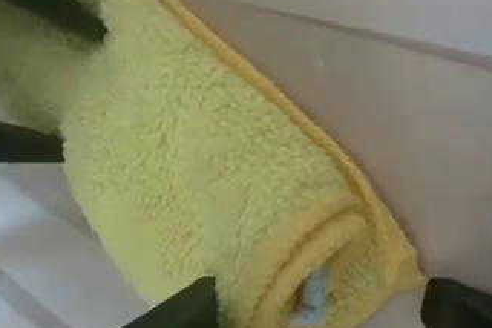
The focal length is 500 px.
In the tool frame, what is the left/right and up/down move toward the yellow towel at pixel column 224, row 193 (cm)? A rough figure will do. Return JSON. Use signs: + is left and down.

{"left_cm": 2, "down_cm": -2}

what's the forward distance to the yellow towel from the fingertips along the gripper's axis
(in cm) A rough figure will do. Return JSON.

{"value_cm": 1}

